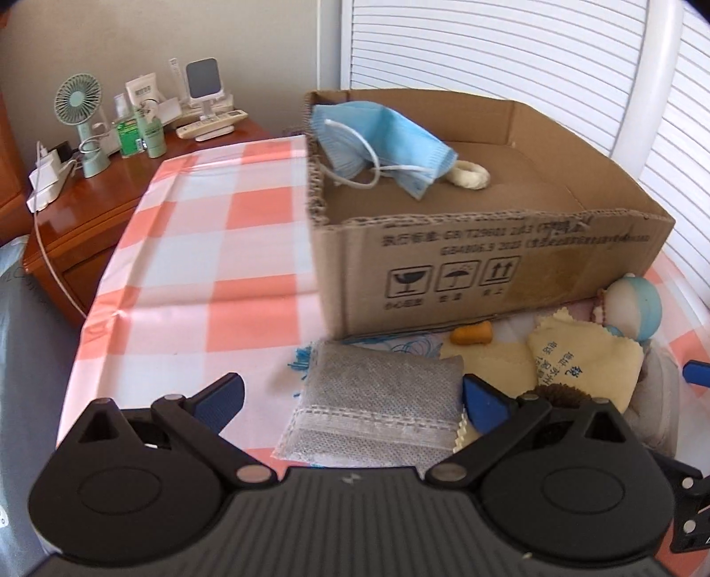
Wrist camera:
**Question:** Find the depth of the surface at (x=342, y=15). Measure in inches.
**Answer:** The estimated depth of the surface at (x=342, y=15) from the camera is 25.4 in.

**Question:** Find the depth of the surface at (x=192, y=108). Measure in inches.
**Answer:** The estimated depth of the surface at (x=192, y=108) from the camera is 22.9 in.

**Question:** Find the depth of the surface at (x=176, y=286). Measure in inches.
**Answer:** The estimated depth of the surface at (x=176, y=286) from the camera is 7.9 in.

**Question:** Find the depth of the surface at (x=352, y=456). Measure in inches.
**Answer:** The estimated depth of the surface at (x=352, y=456) from the camera is 4.8 in.

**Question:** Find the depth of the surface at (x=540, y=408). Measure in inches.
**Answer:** The estimated depth of the surface at (x=540, y=408) from the camera is 3.2 in.

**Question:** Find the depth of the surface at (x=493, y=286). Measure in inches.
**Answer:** The estimated depth of the surface at (x=493, y=286) from the camera is 6.4 in.

